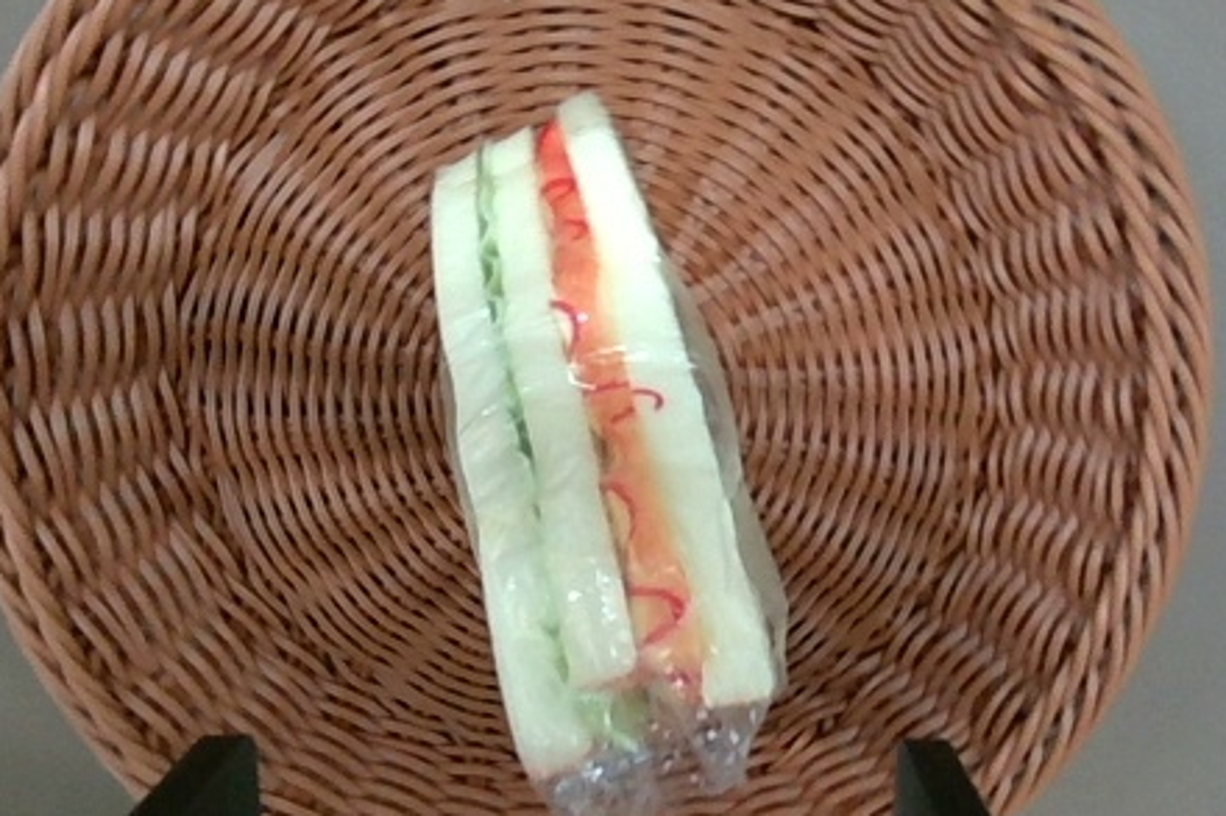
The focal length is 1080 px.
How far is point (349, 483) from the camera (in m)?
0.294
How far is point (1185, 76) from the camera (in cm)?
28.7
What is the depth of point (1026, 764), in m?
0.263
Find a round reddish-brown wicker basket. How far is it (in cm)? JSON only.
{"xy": [990, 285], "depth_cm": 28.4}
